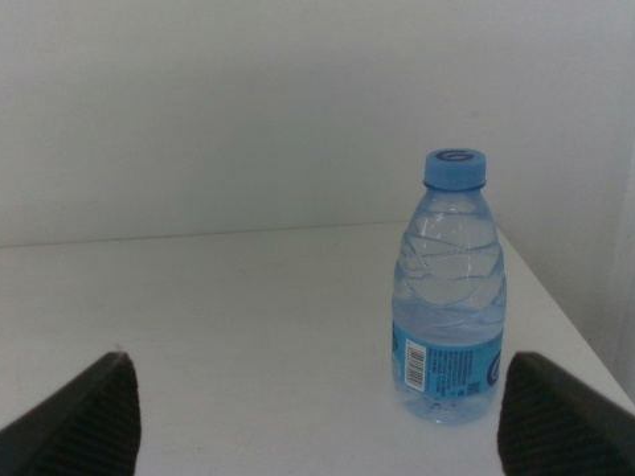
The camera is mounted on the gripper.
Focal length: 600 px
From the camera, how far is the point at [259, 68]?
22.9 in
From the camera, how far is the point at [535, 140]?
25.0 in
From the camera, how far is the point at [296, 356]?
17.1 in
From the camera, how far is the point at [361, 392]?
15.7 in
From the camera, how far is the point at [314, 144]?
24.4 in
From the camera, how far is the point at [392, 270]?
21.8 in
